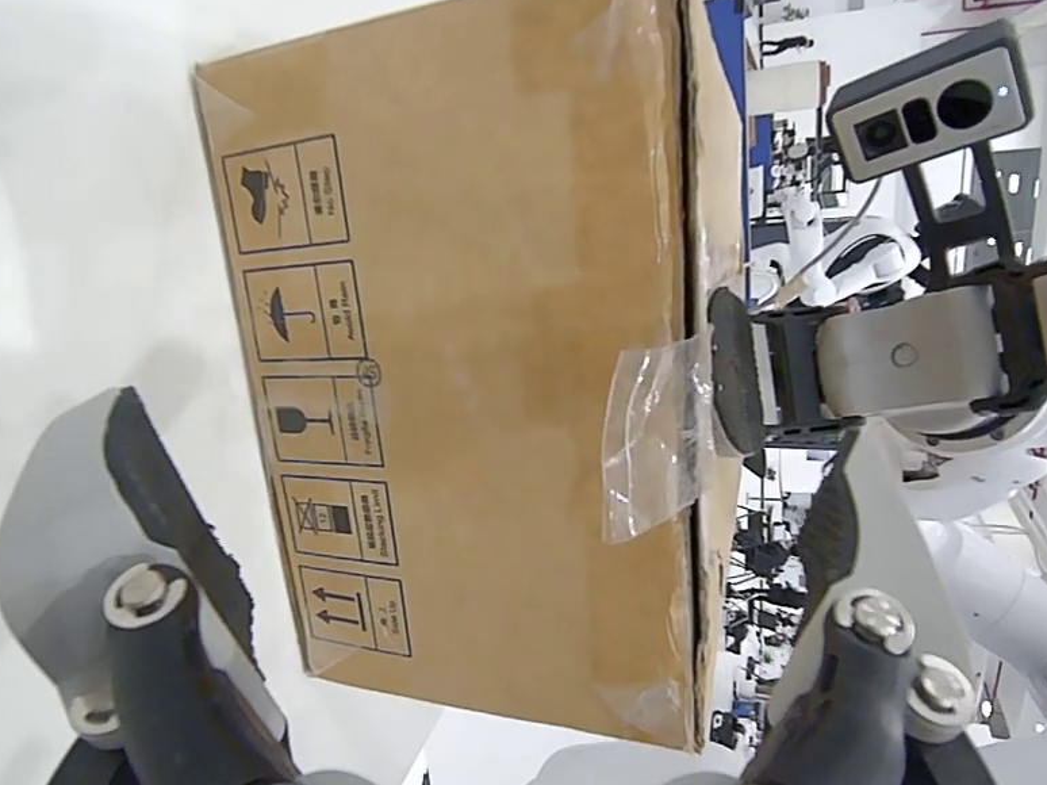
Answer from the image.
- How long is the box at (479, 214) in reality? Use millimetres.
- 233 mm
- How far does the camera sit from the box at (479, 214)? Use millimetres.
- 189 mm
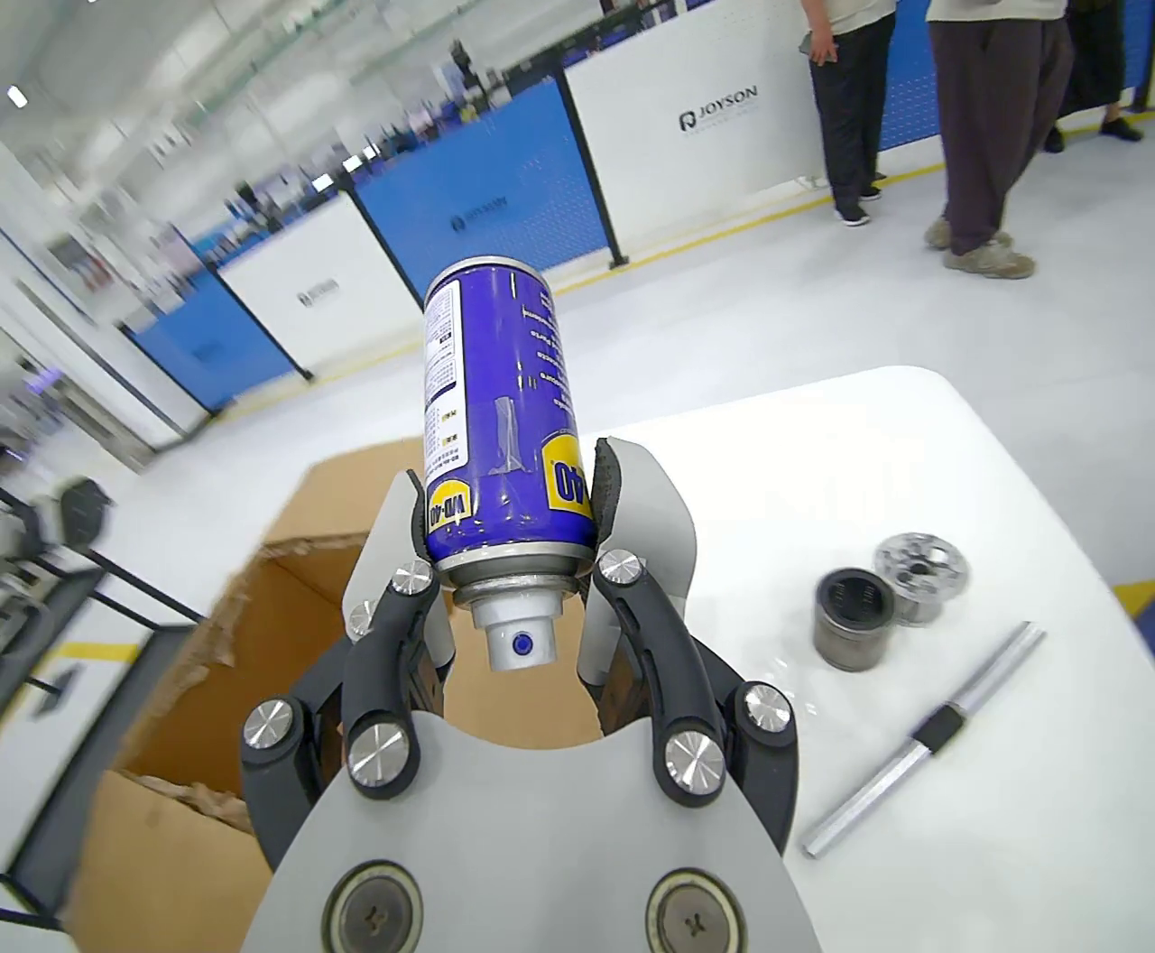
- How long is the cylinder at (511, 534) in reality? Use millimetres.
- 111 mm
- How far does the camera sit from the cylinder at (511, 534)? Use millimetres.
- 96 mm
